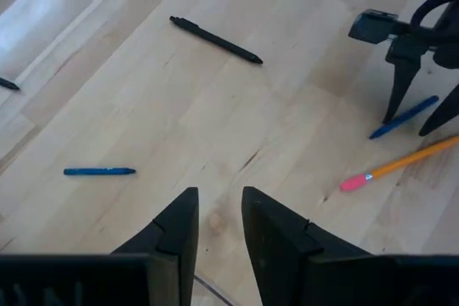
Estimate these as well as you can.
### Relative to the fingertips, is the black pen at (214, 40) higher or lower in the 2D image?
higher

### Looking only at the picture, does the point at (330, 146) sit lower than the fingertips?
no

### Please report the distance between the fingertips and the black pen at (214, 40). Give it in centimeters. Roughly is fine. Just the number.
31

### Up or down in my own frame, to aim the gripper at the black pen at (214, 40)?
up

